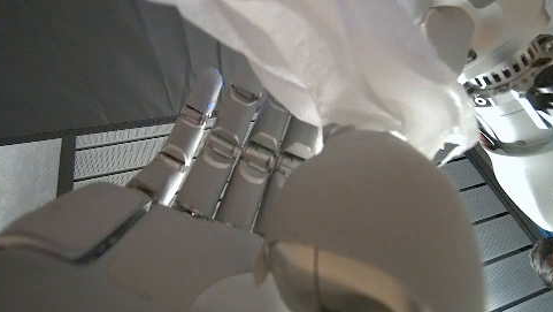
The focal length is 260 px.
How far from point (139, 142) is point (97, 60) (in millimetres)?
1019

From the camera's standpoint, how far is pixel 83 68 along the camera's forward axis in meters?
0.577

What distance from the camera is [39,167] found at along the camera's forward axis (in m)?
1.174

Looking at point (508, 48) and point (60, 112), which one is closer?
point (508, 48)

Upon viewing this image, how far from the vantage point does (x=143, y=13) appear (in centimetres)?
52.4

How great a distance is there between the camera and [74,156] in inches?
55.12

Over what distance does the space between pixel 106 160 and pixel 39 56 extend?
1.040 meters

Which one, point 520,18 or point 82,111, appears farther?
point 82,111

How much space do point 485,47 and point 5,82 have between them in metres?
0.878

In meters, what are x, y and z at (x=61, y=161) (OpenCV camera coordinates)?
(-1.268, 0.031, 1.372)

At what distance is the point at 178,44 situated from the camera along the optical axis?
0.600 meters

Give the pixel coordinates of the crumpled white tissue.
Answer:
[337,50]

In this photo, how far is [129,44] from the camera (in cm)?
56.4

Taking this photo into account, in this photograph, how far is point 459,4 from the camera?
0.587 feet

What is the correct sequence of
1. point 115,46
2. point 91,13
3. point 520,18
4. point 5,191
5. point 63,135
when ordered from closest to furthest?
point 520,18
point 91,13
point 115,46
point 63,135
point 5,191

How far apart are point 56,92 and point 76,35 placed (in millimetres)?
183

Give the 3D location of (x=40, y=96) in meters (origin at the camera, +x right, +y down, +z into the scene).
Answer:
(-0.612, -0.143, 0.601)

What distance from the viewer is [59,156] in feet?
4.526
